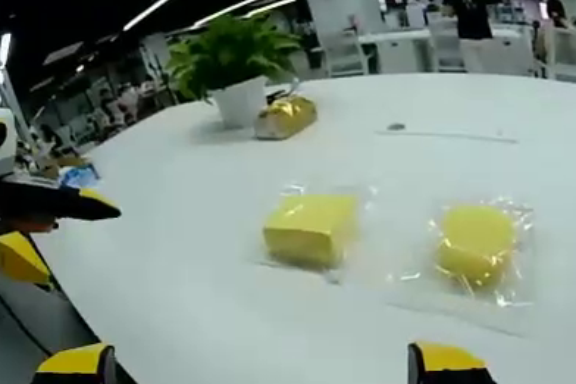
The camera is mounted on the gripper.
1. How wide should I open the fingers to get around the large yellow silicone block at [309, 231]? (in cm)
I'd estimate 9.9 cm.
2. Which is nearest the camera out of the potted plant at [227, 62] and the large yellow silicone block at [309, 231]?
It's the large yellow silicone block.
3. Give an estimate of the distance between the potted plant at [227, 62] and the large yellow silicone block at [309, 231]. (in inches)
It comes to 23.5 in.
